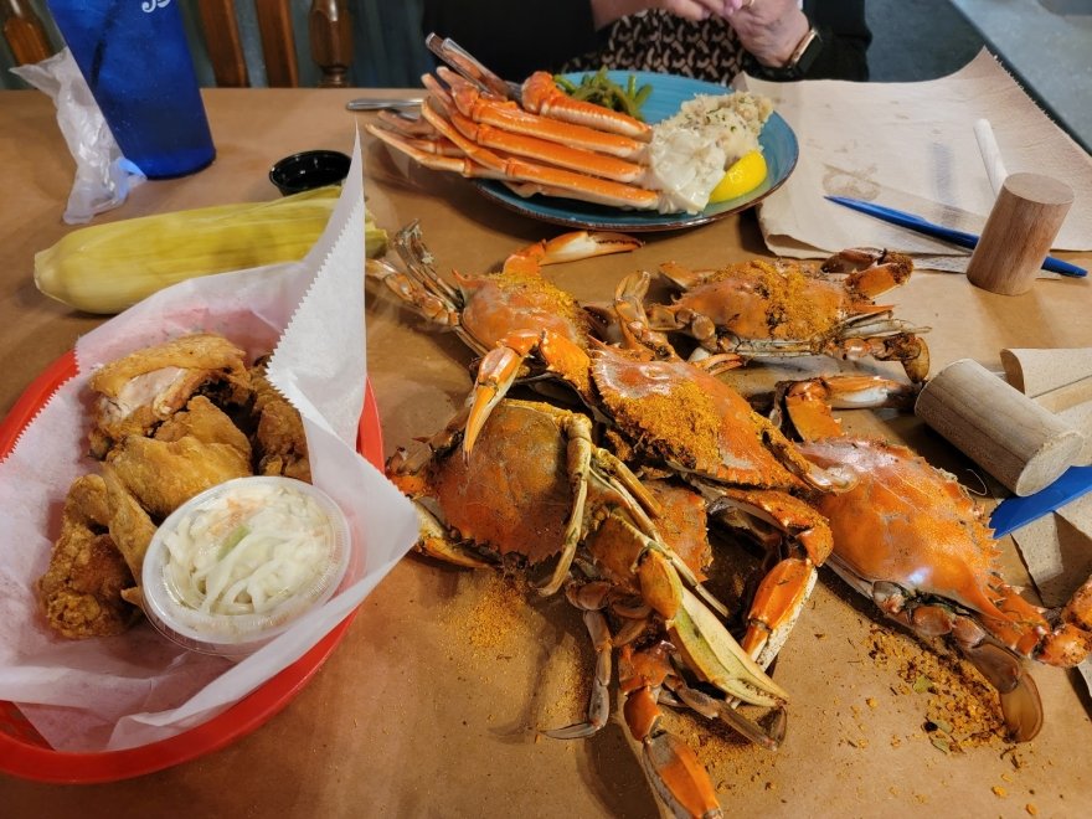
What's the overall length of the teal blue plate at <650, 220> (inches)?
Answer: Somewhere around 9.2 in.
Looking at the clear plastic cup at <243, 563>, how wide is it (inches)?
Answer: Somewhere near 3.7 in.
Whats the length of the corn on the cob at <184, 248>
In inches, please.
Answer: Looks like 8.6 in.
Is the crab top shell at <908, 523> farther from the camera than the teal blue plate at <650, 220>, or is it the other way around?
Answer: The teal blue plate, it's more distant.
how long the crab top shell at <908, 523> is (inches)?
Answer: I'd say 5.1 in.
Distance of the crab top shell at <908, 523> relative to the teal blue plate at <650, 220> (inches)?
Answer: Just about 11.8 in.
